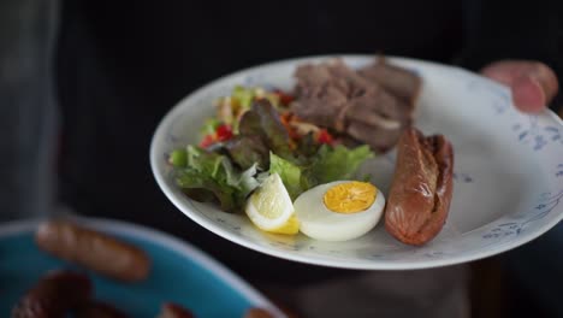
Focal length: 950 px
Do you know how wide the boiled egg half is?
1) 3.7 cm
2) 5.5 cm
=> 1
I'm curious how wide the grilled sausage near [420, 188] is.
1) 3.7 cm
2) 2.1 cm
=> 1
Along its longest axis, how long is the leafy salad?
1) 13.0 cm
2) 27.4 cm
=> 1
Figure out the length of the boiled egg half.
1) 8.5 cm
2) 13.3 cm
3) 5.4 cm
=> 3
